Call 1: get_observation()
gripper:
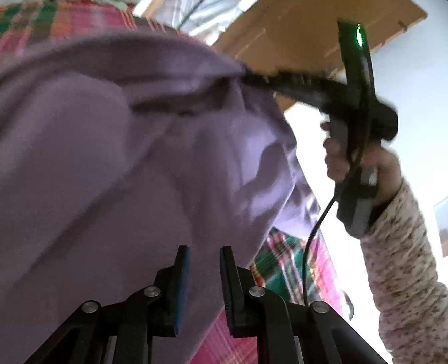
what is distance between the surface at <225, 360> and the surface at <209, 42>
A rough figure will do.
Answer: Roughly 215 centimeters.
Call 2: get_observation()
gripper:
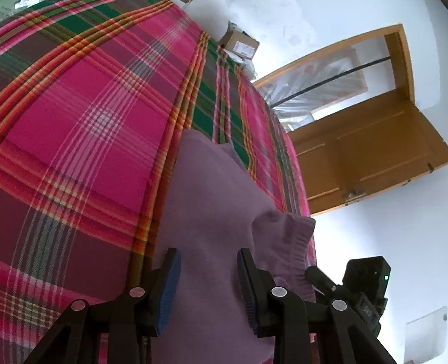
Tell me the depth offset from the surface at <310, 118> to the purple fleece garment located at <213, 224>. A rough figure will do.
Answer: Close to -189 centimeters.
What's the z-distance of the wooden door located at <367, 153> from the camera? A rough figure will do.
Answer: The wooden door located at <367, 153> sits about 138 centimeters away.
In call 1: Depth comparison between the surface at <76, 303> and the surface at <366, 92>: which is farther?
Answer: It would be the surface at <366, 92>.
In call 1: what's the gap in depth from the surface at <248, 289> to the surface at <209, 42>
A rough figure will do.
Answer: 159 centimeters.
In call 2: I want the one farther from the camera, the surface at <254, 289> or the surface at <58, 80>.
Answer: The surface at <58, 80> is deeper.
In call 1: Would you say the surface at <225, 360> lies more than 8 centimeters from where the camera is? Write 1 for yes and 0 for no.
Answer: 1
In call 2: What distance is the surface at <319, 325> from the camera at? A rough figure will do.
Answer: 6 centimeters or so.
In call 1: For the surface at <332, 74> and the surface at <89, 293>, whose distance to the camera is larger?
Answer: the surface at <332, 74>
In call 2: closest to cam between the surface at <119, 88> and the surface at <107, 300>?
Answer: The surface at <107, 300> is closer to the camera.
